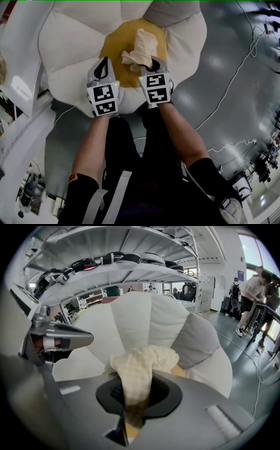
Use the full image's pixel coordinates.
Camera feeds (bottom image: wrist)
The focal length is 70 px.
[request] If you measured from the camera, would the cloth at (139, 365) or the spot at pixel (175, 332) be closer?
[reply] cloth at (139, 365)
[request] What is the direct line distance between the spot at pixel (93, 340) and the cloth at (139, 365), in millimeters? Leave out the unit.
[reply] 125
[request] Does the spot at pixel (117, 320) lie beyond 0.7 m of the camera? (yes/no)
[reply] no
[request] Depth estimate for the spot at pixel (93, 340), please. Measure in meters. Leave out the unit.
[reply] 0.14
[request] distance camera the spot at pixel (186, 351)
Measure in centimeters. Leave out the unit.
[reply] 28
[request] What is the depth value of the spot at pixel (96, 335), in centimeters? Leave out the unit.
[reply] 28
